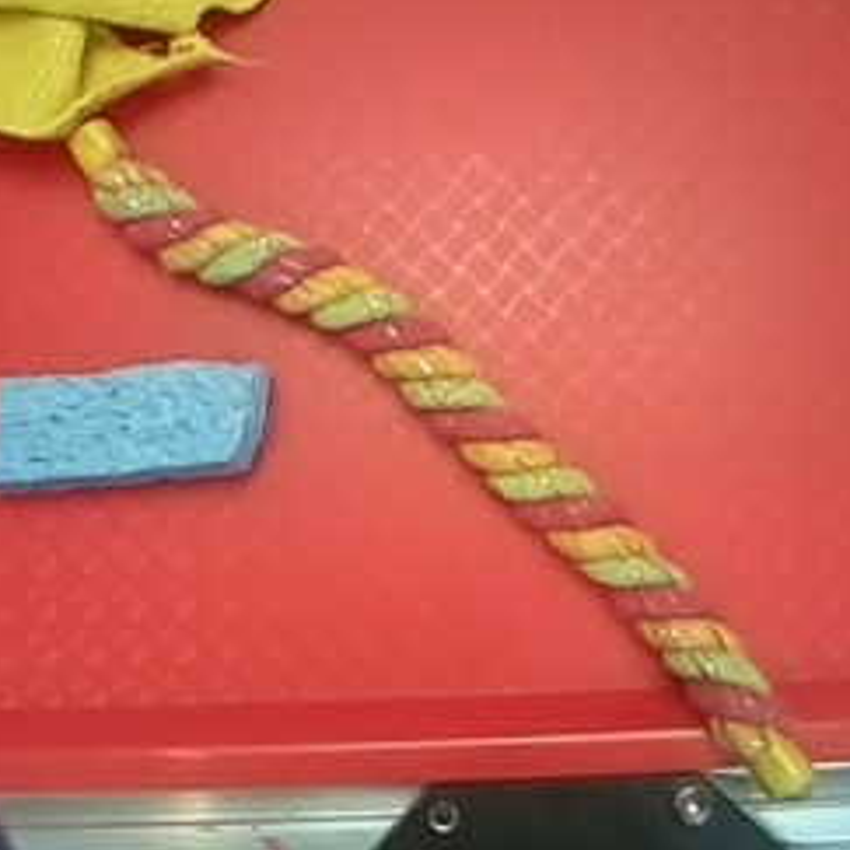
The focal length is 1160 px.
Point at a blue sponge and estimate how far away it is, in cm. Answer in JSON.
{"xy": [127, 428], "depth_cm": 27.1}
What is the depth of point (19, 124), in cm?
27.2
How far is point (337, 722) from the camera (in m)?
0.275
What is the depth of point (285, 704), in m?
0.280
